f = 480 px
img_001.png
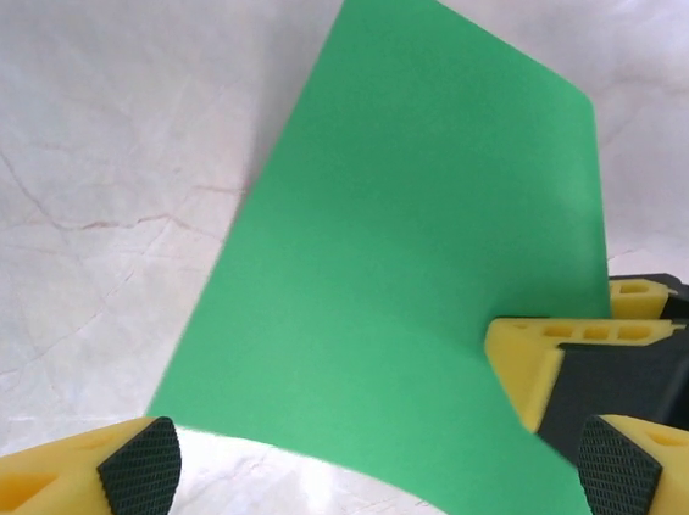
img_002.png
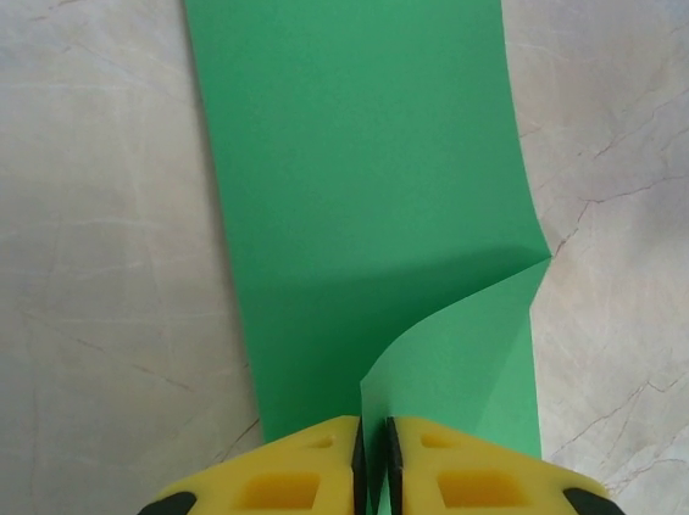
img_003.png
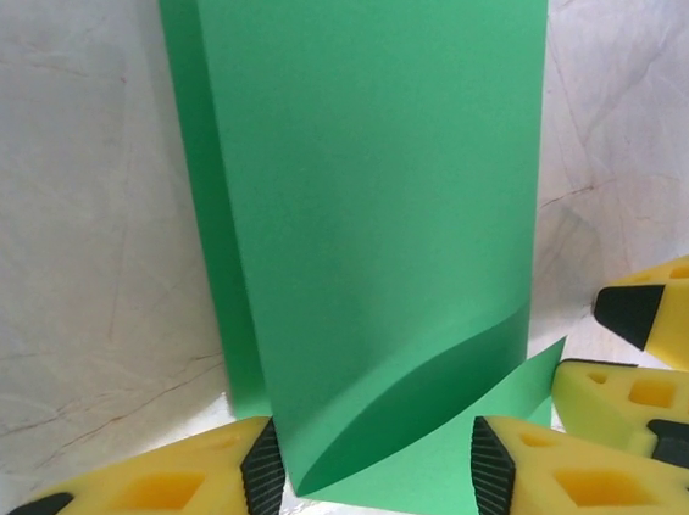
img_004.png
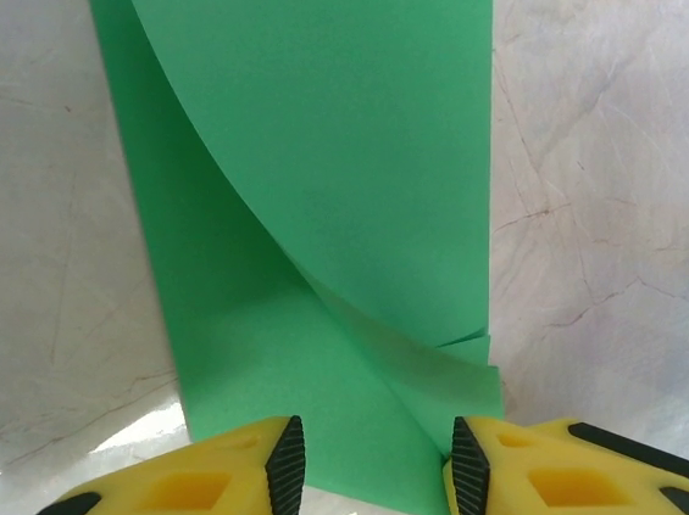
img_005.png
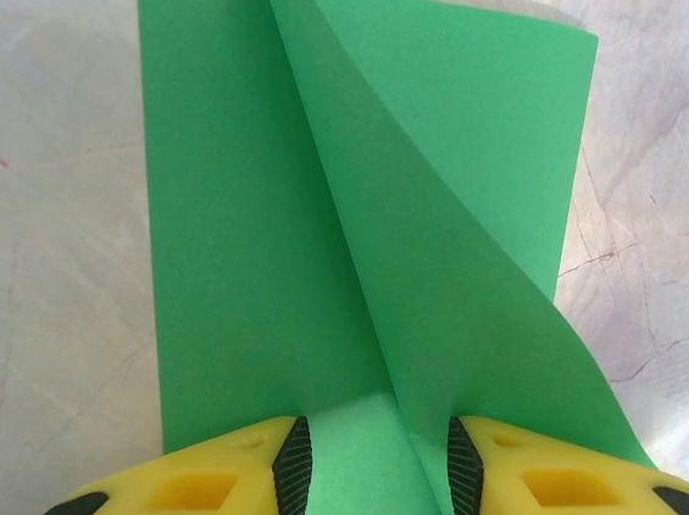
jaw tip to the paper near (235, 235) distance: 4.8 centimeters
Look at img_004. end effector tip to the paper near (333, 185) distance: 5.8 centimeters
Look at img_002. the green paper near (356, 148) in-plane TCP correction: left by 0.5 centimeters / up by 4.6 centimeters
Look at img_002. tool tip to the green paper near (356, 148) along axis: 4.7 centimeters
